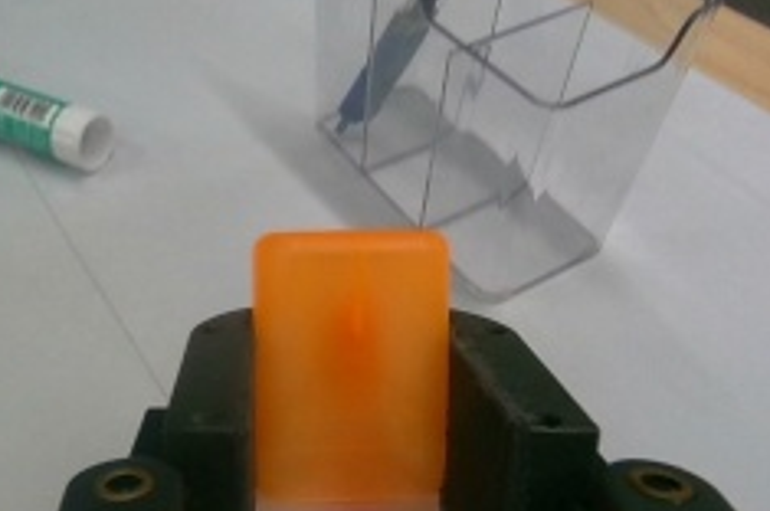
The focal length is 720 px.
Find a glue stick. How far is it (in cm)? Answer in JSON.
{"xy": [37, 122], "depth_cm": 29.7}
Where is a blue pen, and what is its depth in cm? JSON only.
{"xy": [404, 37], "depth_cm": 23.5}
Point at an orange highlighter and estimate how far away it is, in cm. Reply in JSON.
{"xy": [348, 316], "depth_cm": 9.1}
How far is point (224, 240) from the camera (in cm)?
28.4
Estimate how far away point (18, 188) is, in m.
0.306
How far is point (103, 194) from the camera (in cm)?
30.2
